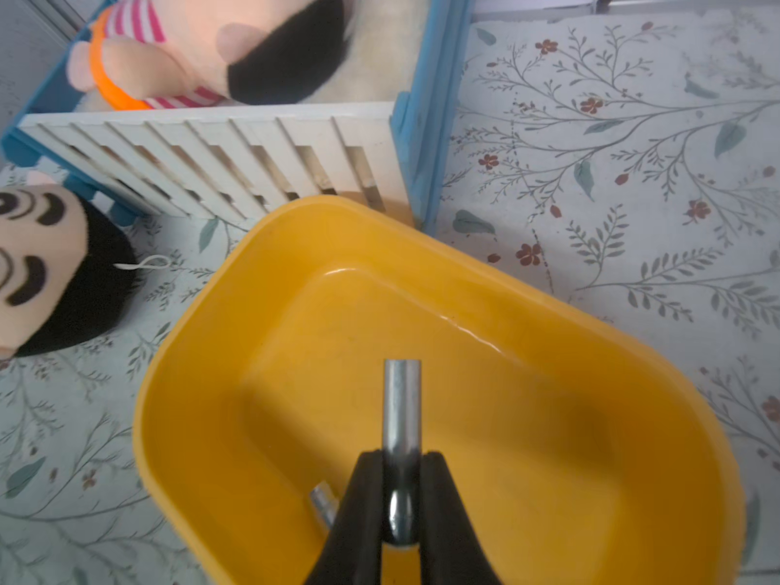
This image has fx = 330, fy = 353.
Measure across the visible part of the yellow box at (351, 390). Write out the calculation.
True span ≈ 24.9 cm
Edges: (140, 390), (695, 390)
Span in the image = 695 − 140 = 555 px
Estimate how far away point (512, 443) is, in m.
0.182
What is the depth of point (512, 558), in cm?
16.5
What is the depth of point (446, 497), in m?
0.070
